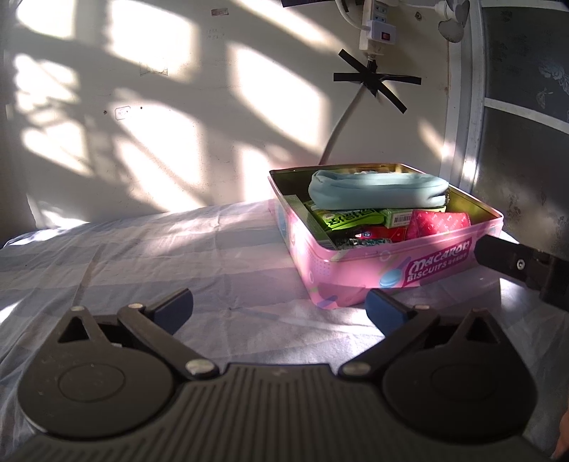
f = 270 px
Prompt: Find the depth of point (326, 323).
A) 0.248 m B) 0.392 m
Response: A)

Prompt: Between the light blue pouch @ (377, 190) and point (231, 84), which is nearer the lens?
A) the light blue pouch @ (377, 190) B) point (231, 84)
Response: A)

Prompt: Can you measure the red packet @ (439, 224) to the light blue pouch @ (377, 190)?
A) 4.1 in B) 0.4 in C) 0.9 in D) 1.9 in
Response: A)

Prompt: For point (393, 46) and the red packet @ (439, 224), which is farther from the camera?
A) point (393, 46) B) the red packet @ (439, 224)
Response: A)

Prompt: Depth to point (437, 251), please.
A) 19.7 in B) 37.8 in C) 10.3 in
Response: C)

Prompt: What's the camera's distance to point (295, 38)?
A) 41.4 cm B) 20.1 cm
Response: A)

